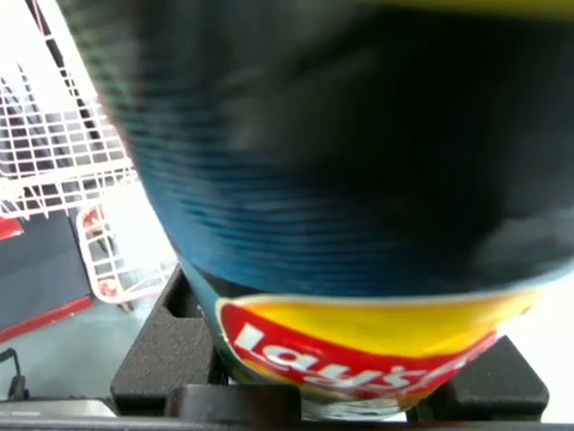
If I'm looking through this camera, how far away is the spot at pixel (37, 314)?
about 36.6 in

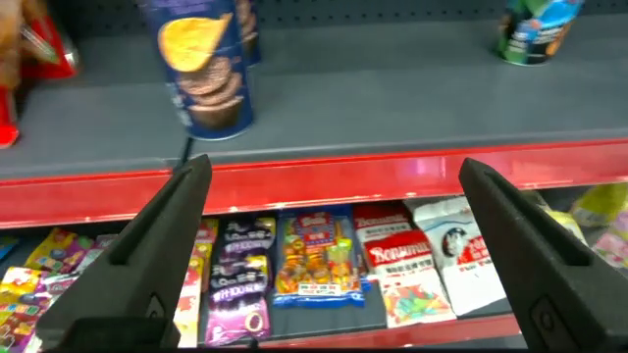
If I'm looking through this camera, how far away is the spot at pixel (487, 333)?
about 23.6 in

